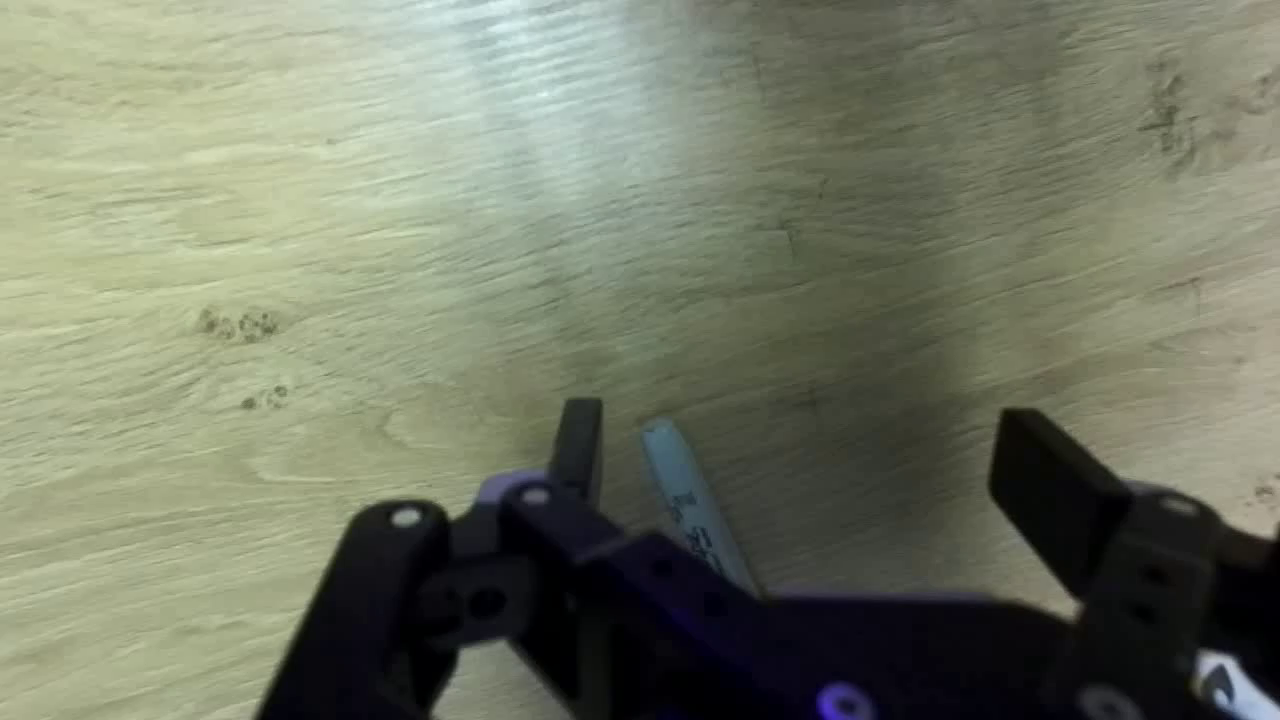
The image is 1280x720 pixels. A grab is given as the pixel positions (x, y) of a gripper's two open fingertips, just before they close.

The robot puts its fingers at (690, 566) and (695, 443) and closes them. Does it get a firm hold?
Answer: No

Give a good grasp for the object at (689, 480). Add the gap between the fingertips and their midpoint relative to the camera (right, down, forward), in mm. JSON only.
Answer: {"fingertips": [[633, 537], [752, 474]], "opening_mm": 51, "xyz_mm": [18, 54, 277]}

